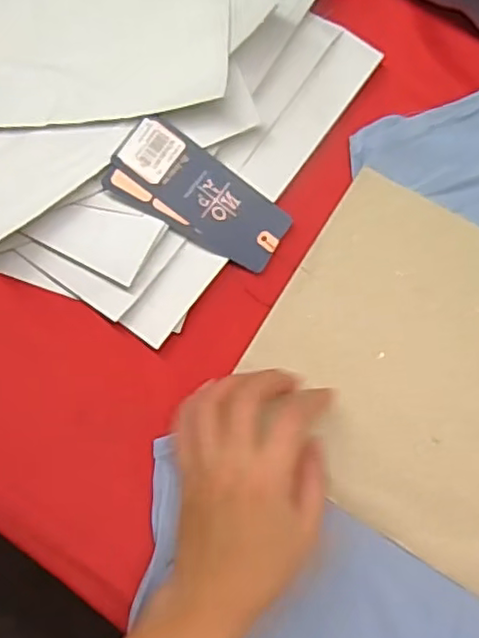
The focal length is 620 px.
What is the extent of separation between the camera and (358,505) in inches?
14.36

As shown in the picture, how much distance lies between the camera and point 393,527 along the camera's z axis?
36.3cm

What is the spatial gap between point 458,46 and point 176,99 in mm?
199

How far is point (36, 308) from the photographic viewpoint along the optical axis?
42.3 cm

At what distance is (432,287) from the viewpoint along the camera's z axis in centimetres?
39.7

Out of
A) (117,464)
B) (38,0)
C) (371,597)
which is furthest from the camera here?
(38,0)

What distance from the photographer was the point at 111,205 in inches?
16.44

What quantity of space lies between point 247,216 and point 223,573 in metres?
0.223

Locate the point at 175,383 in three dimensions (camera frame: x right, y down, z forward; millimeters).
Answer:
(-41, 42, 402)

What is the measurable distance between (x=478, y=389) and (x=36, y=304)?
0.293m

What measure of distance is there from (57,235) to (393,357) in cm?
23.6

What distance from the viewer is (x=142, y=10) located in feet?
1.461

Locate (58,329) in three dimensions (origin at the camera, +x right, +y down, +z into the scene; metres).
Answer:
(-0.119, 0.008, 0.415)

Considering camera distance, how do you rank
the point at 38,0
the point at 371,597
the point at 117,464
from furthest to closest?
1. the point at 38,0
2. the point at 117,464
3. the point at 371,597

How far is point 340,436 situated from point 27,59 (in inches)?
13.40

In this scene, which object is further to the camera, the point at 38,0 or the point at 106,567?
the point at 38,0

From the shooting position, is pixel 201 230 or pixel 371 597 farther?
pixel 201 230

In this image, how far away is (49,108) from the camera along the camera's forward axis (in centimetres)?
44.1

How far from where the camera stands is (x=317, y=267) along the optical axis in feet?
1.344

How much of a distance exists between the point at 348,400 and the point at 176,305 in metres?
0.126

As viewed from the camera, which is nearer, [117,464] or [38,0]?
[117,464]

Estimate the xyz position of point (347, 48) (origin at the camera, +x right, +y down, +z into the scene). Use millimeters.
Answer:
(74, -184, 432)

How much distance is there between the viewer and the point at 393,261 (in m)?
0.404
